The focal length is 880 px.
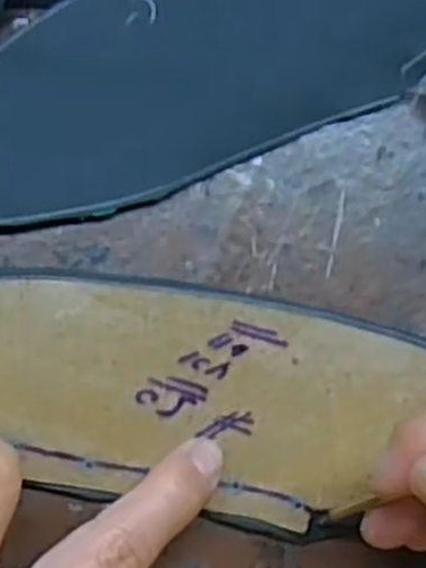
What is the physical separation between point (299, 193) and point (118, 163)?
56mm

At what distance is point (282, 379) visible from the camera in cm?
26.0

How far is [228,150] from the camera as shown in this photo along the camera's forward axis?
26.7 centimetres

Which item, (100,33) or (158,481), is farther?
(100,33)

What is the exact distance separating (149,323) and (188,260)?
0.076 ft

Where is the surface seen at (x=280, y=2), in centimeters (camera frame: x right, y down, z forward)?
(2.0, -8.6, 27.4)

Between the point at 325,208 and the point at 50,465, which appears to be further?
the point at 325,208

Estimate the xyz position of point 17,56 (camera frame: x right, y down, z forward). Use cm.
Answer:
(-5.5, -6.4, 25.2)

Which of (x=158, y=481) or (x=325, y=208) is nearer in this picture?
(x=158, y=481)

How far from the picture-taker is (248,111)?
0.883ft

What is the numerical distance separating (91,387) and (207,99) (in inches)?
3.64

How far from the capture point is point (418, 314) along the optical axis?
0.898ft

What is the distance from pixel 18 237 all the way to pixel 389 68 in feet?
0.412

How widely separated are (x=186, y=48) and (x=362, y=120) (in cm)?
5.9

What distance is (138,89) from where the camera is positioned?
26.1 cm

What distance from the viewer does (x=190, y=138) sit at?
0.263m

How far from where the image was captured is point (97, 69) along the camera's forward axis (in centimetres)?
25.7

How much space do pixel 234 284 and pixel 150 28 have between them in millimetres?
79

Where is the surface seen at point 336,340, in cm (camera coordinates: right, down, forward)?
(3.7, 1.7, 26.3)

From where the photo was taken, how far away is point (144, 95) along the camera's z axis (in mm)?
261

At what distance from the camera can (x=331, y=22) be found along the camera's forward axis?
0.906 ft
